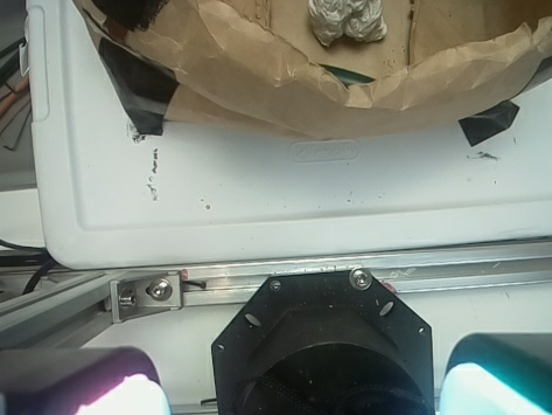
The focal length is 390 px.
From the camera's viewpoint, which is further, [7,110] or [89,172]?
[7,110]

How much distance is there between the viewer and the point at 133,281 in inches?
11.34

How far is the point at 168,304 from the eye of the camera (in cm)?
30.0

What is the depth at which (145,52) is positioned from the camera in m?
0.178

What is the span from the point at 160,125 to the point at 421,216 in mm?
218

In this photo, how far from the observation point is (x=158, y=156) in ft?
1.034

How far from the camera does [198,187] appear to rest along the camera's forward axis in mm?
312

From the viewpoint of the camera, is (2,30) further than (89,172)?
Yes

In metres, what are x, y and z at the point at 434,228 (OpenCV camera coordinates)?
(0.126, 0.016, 0.299)

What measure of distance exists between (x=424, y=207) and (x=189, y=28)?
21.9 centimetres

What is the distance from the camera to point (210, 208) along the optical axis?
312 millimetres

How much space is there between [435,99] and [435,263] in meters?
0.169

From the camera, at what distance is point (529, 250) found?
29.8 cm

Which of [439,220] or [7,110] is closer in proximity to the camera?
[439,220]

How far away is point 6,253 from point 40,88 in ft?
0.508

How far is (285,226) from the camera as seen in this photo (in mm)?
307

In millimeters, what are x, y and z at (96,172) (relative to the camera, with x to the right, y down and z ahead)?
(-148, -29, 320)

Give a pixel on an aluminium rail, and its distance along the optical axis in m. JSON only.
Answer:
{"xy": [496, 264], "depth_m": 0.300}
